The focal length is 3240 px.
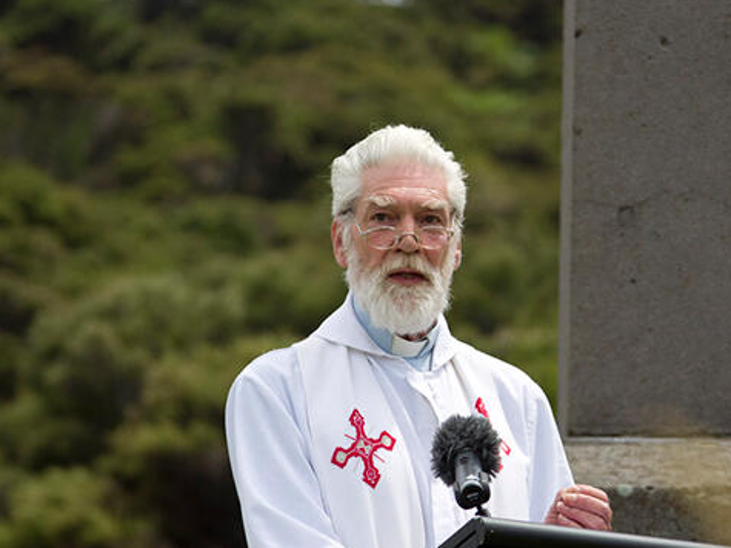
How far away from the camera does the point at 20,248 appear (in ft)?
249

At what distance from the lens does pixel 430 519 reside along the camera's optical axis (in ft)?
20.8

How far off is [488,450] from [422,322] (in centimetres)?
155

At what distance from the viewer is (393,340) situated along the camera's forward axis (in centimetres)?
674

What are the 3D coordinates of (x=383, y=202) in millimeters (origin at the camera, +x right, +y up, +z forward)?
(38, 146, 6612)

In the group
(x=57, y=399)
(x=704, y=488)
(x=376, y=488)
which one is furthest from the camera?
(x=57, y=399)

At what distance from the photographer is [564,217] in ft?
28.4

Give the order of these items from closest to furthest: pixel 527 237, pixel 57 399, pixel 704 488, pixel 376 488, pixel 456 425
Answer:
pixel 456 425 → pixel 376 488 → pixel 704 488 → pixel 57 399 → pixel 527 237

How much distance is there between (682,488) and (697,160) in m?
1.36

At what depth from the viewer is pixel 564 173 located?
8.84 m

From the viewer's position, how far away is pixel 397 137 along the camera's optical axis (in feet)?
22.0

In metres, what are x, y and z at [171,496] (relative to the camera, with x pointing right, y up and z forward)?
(-3.27, -3.76, 54.86)

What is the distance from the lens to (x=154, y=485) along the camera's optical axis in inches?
2165

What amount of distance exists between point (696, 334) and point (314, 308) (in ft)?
182

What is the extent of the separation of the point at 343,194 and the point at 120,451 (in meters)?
50.6

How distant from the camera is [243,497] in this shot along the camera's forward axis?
6029 millimetres

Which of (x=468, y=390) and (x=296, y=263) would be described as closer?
(x=468, y=390)

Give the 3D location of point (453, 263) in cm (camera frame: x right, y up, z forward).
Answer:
(18, 2, 679)

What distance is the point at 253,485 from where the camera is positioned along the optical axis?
5.97m

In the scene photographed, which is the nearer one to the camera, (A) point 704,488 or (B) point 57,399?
(A) point 704,488

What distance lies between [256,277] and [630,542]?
6337 cm

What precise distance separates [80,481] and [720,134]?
46679 mm

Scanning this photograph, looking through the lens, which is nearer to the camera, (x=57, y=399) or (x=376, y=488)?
(x=376, y=488)
